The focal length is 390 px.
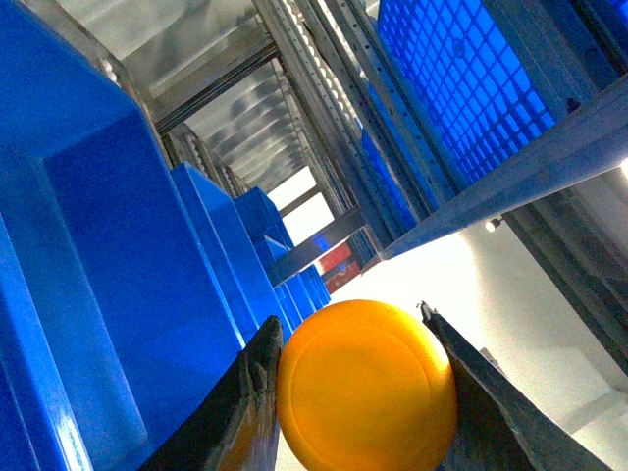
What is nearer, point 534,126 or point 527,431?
point 527,431

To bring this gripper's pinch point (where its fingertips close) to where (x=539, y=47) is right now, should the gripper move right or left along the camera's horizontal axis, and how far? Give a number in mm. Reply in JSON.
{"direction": "right", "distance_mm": 126}

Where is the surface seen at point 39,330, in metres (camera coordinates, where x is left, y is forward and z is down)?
(0.157, 0.221, 0.050)

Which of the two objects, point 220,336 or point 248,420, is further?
point 220,336

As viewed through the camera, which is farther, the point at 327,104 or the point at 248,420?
the point at 327,104

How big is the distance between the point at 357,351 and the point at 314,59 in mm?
1028

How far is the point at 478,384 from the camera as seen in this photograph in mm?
69

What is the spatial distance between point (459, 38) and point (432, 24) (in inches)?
2.13

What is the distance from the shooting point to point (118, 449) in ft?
1.48

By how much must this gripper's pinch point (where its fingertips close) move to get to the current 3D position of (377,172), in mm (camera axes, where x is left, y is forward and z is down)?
(-135, 806, -184)

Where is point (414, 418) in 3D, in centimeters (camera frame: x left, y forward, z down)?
(-1.9, 7.4, 3.3)

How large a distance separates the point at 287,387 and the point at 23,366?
0.19m

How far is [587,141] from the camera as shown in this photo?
0.647 feet

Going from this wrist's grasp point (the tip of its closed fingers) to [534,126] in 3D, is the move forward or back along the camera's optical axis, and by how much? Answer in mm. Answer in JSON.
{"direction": "forward", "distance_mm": 244}

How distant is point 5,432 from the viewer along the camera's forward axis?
197 millimetres

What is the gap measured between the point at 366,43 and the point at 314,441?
0.61m

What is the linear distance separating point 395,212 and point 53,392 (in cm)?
78.6

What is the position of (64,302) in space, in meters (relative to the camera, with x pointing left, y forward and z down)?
(0.313, 0.484, 0.075)

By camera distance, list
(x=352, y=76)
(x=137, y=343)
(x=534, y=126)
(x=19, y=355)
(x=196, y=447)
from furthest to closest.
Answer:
1. (x=352, y=76)
2. (x=137, y=343)
3. (x=534, y=126)
4. (x=19, y=355)
5. (x=196, y=447)

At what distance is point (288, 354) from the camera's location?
8.0cm

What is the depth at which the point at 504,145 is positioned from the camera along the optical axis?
1.317ft

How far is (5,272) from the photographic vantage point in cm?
21.5

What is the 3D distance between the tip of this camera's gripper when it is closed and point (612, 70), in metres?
0.21

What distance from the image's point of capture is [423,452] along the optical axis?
0.07 metres

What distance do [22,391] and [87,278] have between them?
1.263 ft

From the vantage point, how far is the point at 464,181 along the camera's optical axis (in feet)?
1.67

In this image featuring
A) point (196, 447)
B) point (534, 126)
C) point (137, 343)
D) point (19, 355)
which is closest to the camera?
point (196, 447)
